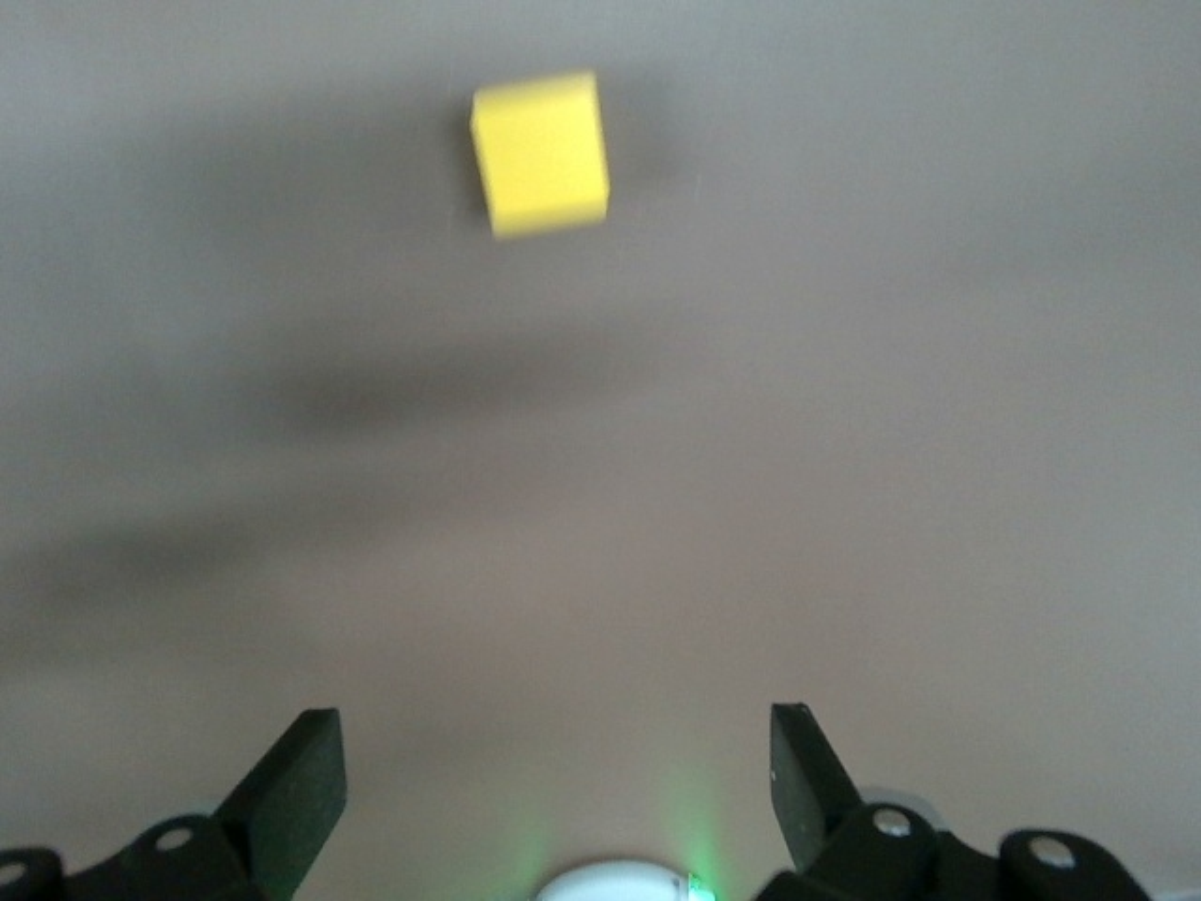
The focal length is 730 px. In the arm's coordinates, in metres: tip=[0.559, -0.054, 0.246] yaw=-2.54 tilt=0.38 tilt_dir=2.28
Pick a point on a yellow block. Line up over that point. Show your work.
Yellow block: pixel (539, 141)
Spot straight below the gripper: (556, 338)
Offset right in the image ~ -0.004 m
Offset up in the image ~ 0.101 m
Image right, in the arm's axes = (cos(yaw), sin(yaw)) = (cos(-2.54), sin(-2.54)) = (-0.824, -0.566)
Image up, in the arm's axes = (-sin(yaw), cos(yaw)) = (0.566, -0.824)
Move = offset right * image right + offset up * image up = -0.004 * (-0.824, -0.566) + 0.101 * (0.566, -0.824) = (0.060, -0.081) m
New position = tip + move = (0.559, -0.054) + (0.060, -0.081) = (0.619, -0.135) m
Length of the move = sqrt(0.060**2 + (-0.081)**2) = 0.101 m
Already lined up (within 0.02 m)? 0.101 >= 0.02, so no
